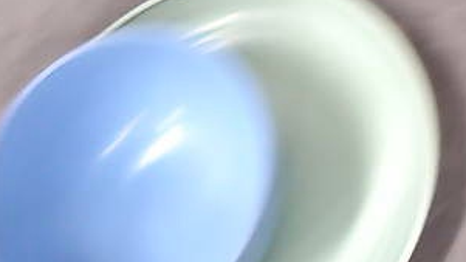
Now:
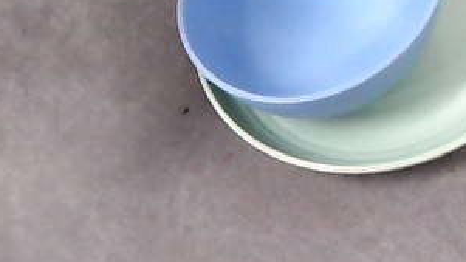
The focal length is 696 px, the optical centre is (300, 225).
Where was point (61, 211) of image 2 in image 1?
out of view
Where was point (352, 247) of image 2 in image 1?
out of view
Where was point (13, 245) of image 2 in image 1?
out of view
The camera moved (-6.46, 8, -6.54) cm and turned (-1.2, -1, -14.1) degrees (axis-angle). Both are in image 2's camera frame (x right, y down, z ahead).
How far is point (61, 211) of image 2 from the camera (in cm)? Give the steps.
In image 1: out of view, so can't triangulate
Estimated depth ≈ 40.1 cm
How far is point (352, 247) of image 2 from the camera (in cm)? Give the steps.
In image 1: out of view, so can't triangulate
Estimated depth ≈ 35.0 cm
